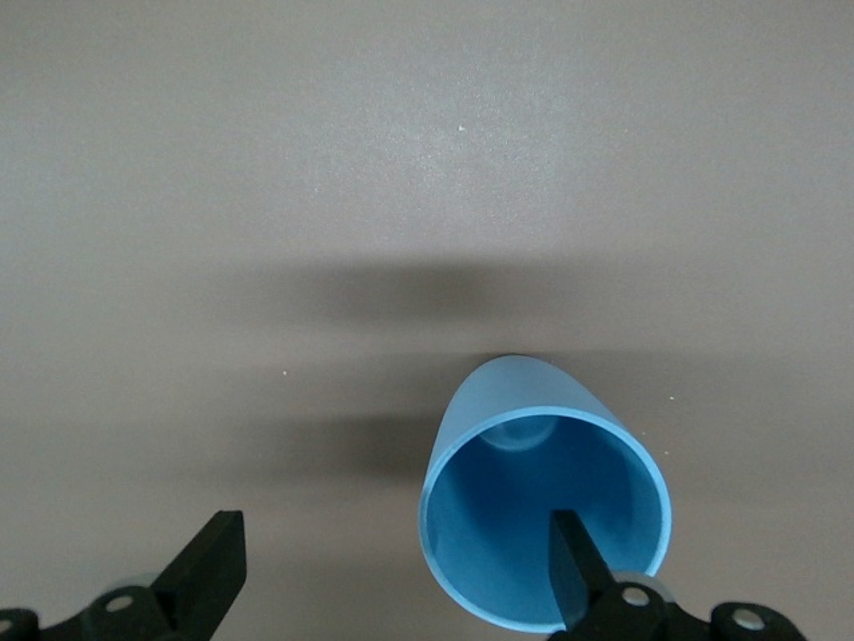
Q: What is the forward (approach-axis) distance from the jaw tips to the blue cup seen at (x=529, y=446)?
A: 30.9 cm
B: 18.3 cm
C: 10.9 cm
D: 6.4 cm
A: C
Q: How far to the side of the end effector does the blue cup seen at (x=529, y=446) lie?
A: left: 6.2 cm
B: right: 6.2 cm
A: B
